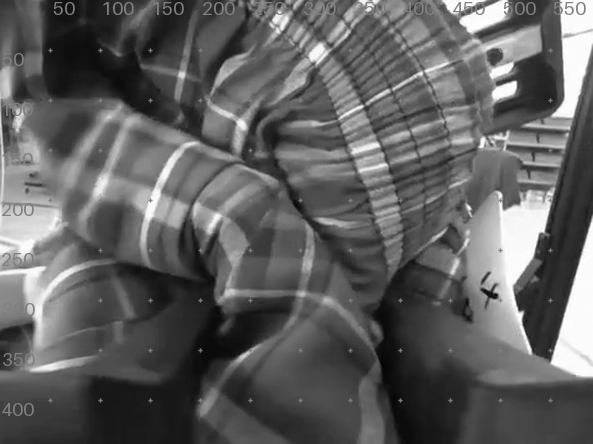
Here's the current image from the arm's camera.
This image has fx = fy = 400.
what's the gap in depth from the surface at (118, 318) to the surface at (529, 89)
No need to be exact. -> 3 inches.
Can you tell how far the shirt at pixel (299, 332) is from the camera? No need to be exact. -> 3 inches.
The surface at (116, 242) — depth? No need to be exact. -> 3 inches.
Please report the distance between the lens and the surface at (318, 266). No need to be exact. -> 3 inches.
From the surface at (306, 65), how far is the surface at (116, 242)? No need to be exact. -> 2 inches.
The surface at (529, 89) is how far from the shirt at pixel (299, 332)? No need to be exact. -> 6 inches.
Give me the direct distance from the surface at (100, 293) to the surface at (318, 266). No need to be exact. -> 2 inches.
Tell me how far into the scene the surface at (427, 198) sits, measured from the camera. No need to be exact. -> 3 inches.
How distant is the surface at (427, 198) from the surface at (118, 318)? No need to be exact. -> 3 inches.
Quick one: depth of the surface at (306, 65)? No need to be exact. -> 3 inches.
